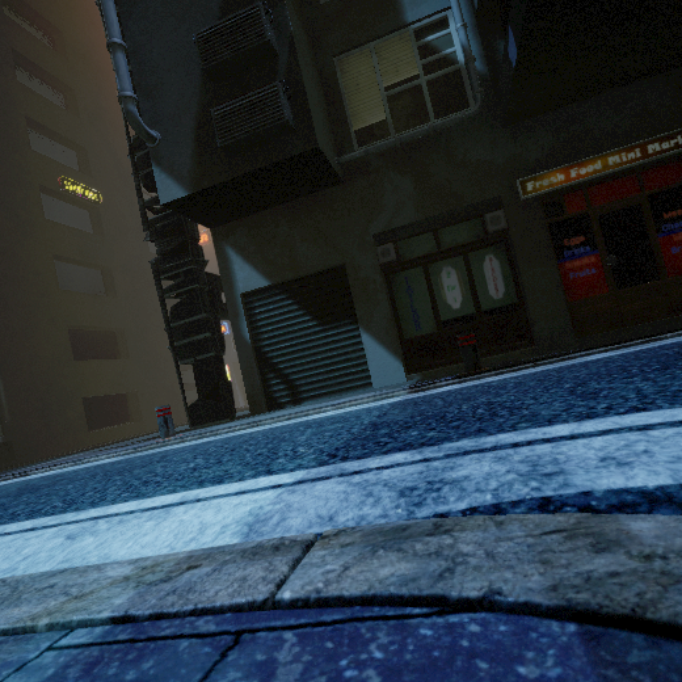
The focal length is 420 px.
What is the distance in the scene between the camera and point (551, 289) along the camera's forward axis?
7.17m

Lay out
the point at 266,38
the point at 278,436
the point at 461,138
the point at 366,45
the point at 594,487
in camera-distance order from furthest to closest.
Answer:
the point at 366,45
the point at 461,138
the point at 266,38
the point at 278,436
the point at 594,487

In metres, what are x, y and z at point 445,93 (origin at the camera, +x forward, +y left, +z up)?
(7.92, -1.96, 4.59)

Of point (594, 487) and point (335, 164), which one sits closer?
point (594, 487)

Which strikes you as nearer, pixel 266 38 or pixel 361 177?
pixel 266 38

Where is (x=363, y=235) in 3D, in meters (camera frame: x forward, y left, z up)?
(8.13, -0.46, 2.01)

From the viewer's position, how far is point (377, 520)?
3.68ft

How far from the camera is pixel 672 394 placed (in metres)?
1.66

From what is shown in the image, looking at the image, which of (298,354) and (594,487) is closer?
(594,487)

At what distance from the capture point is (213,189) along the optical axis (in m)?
7.46

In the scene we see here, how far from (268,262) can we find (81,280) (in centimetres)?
1514

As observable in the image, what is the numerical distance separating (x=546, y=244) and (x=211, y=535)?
7.47 meters

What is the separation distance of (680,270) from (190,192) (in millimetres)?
8362

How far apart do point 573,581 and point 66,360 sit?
65.9 ft

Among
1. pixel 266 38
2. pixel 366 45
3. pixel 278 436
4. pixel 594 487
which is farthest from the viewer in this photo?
pixel 366 45

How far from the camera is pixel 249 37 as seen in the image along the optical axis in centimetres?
679

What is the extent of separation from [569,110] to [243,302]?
6935mm

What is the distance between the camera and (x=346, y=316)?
27.2 feet

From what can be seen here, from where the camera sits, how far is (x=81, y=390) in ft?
57.4

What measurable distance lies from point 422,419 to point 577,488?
5.59 ft

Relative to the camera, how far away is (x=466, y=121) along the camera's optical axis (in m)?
7.30

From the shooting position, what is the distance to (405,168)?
7935mm

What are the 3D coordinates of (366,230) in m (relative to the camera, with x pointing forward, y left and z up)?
(8.11, -0.50, 2.11)
